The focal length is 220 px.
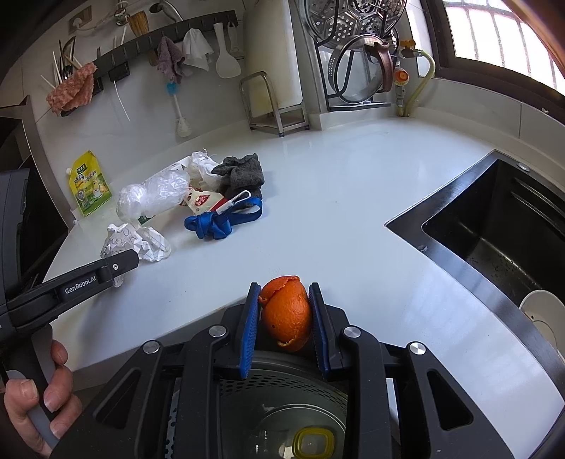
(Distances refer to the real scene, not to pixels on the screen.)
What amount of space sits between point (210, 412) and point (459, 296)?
0.15 meters

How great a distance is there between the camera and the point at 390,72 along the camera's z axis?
303mm

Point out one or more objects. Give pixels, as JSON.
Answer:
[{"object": "bin", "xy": [282, 405]}]

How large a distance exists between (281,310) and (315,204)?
14.1 centimetres

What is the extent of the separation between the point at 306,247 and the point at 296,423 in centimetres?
34.3

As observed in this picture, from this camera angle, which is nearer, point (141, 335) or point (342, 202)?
point (141, 335)

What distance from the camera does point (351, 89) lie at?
0.40 m

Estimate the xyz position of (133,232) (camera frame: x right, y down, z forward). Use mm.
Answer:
(-149, -9, 177)

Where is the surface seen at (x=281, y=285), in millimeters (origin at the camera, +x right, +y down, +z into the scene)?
(-1, 22, 108)

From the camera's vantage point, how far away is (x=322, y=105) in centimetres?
42.5

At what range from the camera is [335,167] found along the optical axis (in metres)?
0.28

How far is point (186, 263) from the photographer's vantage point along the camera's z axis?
0.19 m

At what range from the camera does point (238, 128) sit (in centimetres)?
60.3

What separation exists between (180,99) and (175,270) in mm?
560

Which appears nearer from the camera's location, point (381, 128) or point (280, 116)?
point (381, 128)

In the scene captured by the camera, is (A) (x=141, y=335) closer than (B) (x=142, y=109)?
Yes

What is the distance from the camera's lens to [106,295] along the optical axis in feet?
0.57

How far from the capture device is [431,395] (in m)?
0.04
